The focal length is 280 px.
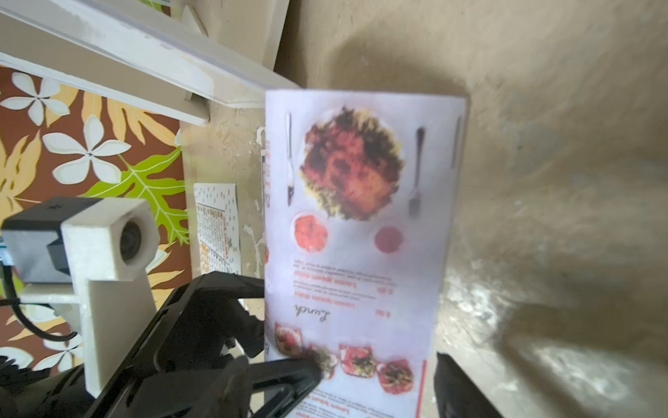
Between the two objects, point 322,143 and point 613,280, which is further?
point 322,143

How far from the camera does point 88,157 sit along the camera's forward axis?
0.650m

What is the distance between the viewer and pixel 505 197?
9.3 cm

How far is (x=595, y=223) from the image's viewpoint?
74 mm

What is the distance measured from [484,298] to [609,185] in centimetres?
5.0

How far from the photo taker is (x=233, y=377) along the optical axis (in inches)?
3.25

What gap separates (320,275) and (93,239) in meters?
0.098

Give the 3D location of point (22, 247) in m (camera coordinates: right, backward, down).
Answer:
(-0.130, -0.121, 0.015)

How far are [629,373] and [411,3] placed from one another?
0.441ft

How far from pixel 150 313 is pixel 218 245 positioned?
283 mm

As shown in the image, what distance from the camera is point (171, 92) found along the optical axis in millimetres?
404

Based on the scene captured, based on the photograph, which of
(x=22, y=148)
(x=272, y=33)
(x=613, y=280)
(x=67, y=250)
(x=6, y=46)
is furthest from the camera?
(x=22, y=148)

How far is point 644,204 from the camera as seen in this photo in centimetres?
6.6

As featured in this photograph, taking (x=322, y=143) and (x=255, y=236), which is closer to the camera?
(x=322, y=143)

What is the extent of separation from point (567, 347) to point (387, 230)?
0.212 feet

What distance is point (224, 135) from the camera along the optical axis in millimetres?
368

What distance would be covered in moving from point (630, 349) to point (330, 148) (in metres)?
0.105

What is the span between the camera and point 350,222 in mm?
119

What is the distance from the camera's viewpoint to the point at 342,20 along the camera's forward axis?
0.154 meters

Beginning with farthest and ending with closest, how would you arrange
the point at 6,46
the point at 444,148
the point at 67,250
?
1. the point at 6,46
2. the point at 67,250
3. the point at 444,148

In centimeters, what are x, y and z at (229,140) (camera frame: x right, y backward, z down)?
(-12.8, -35.1, -7.9)

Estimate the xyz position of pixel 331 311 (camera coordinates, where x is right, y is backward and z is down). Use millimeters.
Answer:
(-1, -133, 45)

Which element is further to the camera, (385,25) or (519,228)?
(385,25)
